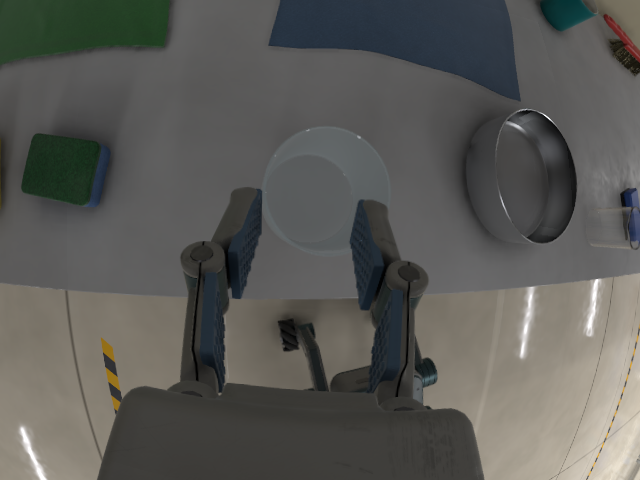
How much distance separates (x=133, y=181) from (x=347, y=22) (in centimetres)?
30.3

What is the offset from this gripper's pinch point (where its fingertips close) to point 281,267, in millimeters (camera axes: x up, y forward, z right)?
(-30, 189, -33)

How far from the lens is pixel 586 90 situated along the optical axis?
426mm

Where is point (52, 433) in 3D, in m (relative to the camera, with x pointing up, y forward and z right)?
(-0.866, 0.900, -1.198)

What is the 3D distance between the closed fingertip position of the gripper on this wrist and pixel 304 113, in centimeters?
22.7

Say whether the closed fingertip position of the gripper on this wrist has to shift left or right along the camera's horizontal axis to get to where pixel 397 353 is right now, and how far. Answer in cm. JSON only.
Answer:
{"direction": "right", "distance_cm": 2.6}

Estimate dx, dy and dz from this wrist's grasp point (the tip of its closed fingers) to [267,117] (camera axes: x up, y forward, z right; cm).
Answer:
(12.4, 17.8, -4.9)

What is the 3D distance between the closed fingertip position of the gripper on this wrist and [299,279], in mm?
199

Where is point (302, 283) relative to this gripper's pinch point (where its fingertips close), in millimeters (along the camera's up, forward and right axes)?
(-47, 194, -12)

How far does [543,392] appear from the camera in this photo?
143.0 centimetres

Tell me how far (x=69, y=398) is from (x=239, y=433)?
1.475 meters

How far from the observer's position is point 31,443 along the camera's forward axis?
868 millimetres

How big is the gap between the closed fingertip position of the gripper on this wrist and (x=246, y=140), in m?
0.212

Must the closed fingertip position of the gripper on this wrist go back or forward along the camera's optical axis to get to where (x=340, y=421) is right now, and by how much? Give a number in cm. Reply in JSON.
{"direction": "back", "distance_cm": 8.5}

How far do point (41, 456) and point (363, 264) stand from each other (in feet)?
6.129

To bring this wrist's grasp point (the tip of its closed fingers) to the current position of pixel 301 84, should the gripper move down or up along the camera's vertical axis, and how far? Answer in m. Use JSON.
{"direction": "up", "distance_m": 0.165}

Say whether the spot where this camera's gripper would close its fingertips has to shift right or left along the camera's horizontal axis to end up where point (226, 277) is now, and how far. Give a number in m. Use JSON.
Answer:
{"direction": "left", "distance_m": 0.027}

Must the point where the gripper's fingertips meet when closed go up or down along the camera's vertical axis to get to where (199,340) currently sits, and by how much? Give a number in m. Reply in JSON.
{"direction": "down", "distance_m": 0.028}

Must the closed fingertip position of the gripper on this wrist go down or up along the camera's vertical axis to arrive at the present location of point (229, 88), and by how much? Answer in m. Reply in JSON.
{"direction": "up", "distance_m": 0.157}

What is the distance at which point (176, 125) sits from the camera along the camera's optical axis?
0.968ft
